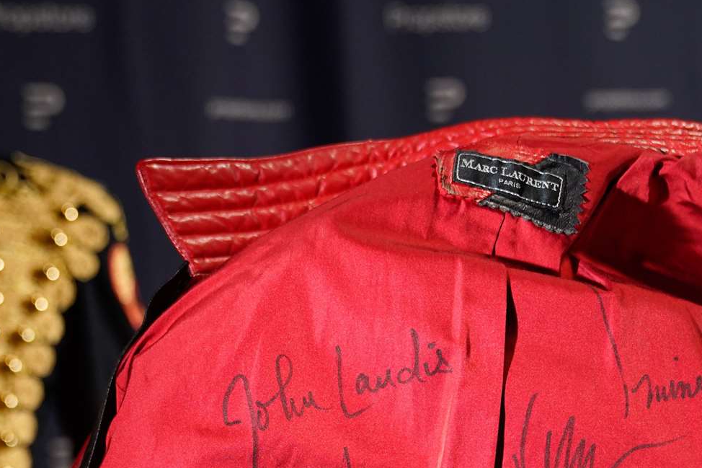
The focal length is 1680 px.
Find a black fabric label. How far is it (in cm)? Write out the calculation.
Pixel: (528, 187)
Endpoints: (455, 166), (583, 200)
Size in pixels = √((583 − 455)² + (200 − 166)²) = 132 px
Physical size ≈ 7.7 cm
Distance = focal length × physical size ÷ size in pixels = 1680 × 7.7 ÷ 132 = 98.0 cm
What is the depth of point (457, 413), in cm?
96.5
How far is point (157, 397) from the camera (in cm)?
98.6
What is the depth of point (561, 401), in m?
0.968
